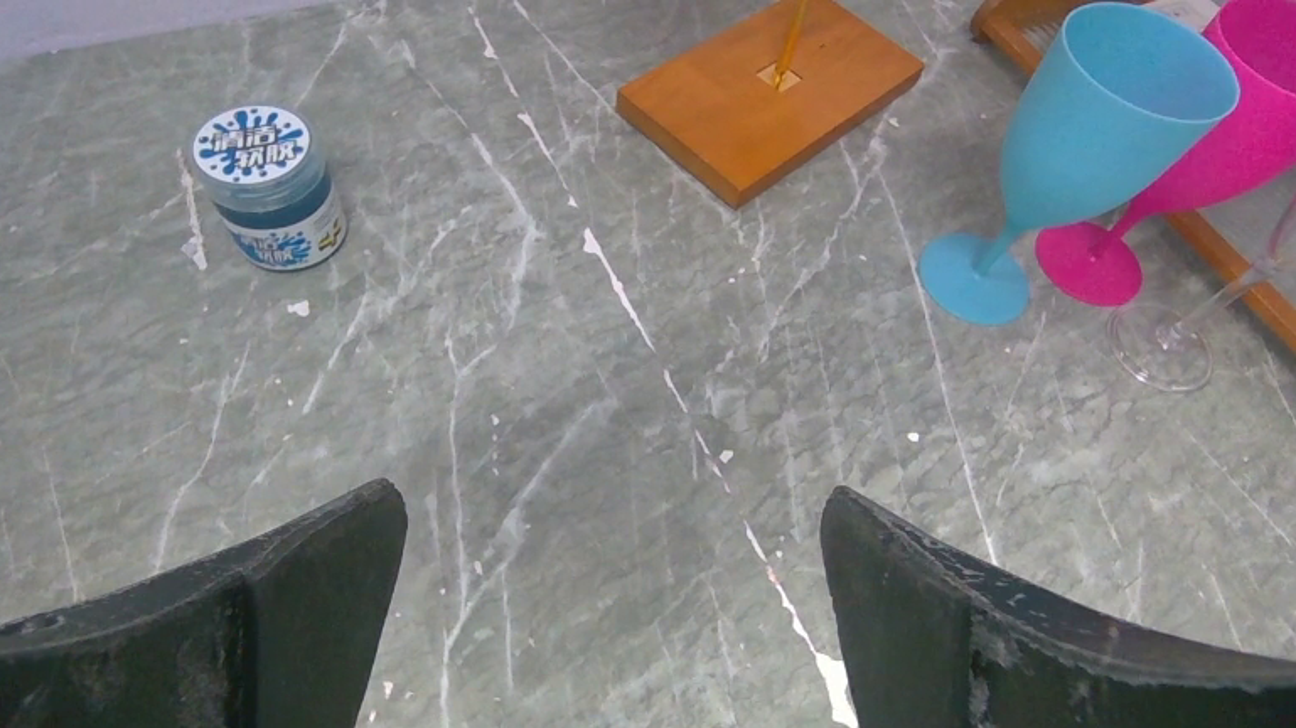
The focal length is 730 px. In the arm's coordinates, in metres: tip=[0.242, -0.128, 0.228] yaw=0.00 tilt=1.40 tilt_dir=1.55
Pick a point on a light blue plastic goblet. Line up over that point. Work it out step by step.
Light blue plastic goblet: pixel (1086, 127)
Where the gripper would land: (575, 673)
Gap right in the image ≈ 0.220 m
Gap up in the image ≈ 0.224 m
Image right, in the arm's axes = (cos(yaw), sin(yaw)) = (cos(0.00), sin(0.00)) = (1.000, 0.000)
Image up, in the arm's axes = (-sin(yaw), cos(yaw)) = (0.000, 1.000)
Move = gap right · image right + gap up · image up = 0.220 · (1.000, 0.000) + 0.224 · (0.000, 1.000) = (0.220, 0.224) m
Target = tip + move = (0.242, -0.128) + (0.220, 0.224) = (0.462, 0.096) m
Distance to move = √(0.220² + 0.224²) = 0.314 m
Lined up already (within 0.02 m)? 0.314 ≥ 0.02, so no
